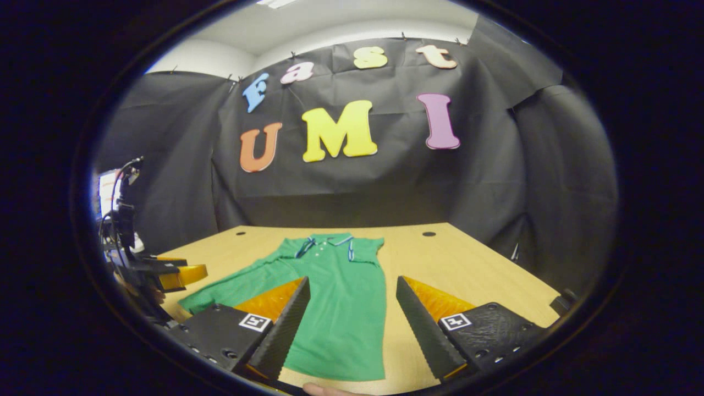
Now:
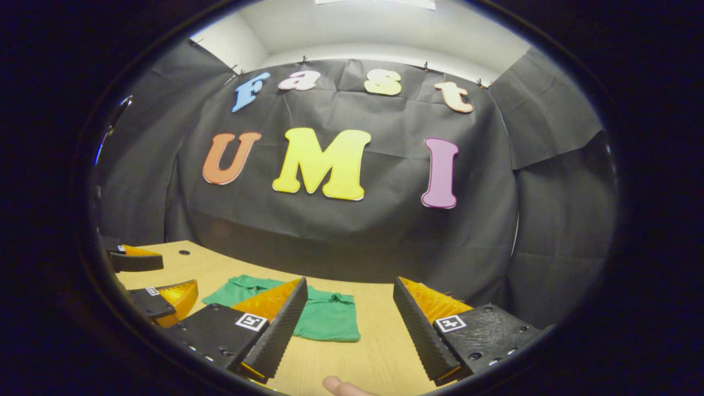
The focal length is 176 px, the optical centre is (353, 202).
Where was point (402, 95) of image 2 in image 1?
[390, 64]
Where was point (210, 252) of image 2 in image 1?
[261, 228]
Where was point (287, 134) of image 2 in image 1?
[303, 117]
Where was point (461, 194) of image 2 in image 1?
[464, 136]
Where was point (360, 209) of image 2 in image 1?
[377, 160]
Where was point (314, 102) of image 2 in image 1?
[317, 87]
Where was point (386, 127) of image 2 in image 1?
[383, 93]
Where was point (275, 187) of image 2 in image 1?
[305, 159]
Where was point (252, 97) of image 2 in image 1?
[261, 96]
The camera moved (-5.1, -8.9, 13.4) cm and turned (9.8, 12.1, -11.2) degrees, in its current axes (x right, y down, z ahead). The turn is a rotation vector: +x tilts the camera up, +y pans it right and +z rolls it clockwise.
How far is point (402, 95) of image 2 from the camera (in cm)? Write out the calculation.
Same point in image 1: (390, 64)
Lens distortion: too large to triangulate
Depth ≈ 70.5 cm
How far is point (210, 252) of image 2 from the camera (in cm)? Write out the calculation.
Same point in image 1: (261, 228)
Lens distortion: too large to triangulate
Depth ≈ 56.6 cm
